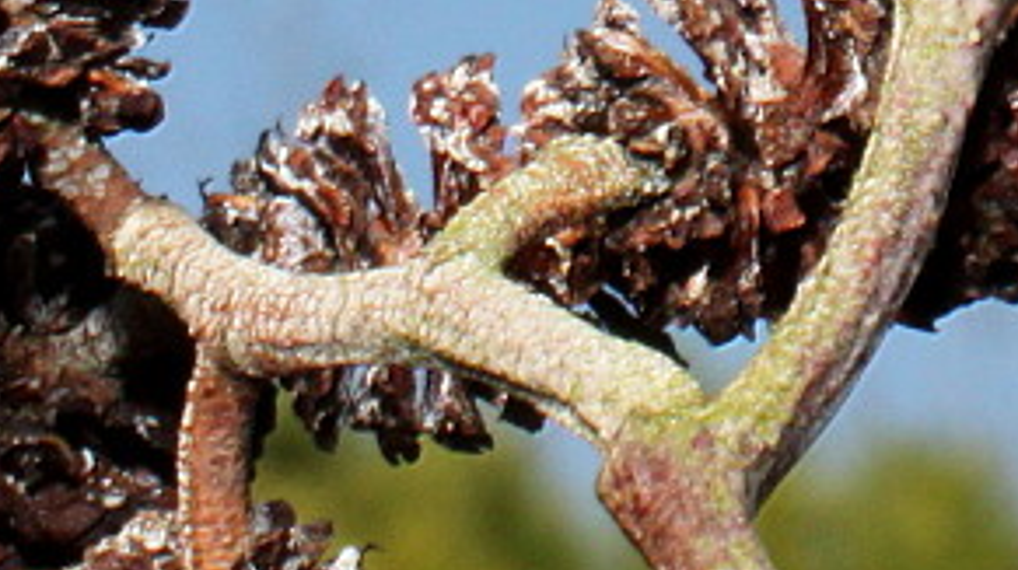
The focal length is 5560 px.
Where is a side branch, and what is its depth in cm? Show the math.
Position in the image: (390, 295)
Endpoints: (47, 183), (697, 386)
Size in the image = sqrt((697 - 47)**2 + (386 - 183)**2) = 681 px
True size ~ 1.4 cm
Distance from the camera = focal length * true size / size in the image = 5560 * 1.4 / 681 = 11.4 cm
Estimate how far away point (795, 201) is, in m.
0.12
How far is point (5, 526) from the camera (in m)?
0.12
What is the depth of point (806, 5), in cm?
11.9
